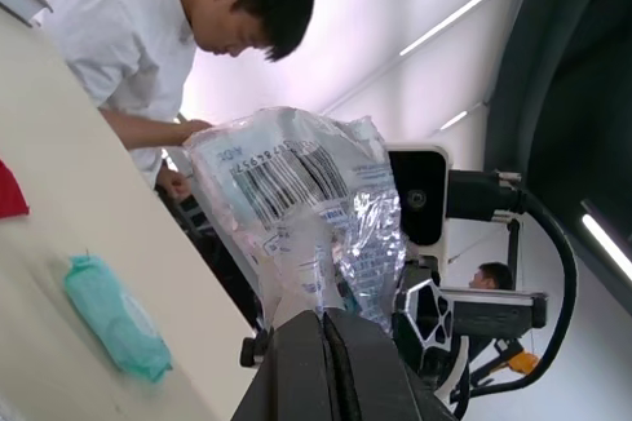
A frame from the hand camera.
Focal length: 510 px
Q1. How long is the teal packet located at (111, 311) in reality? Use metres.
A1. 0.101

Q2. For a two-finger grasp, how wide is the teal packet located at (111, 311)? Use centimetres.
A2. 3.3

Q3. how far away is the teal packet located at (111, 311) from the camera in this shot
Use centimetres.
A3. 32.8

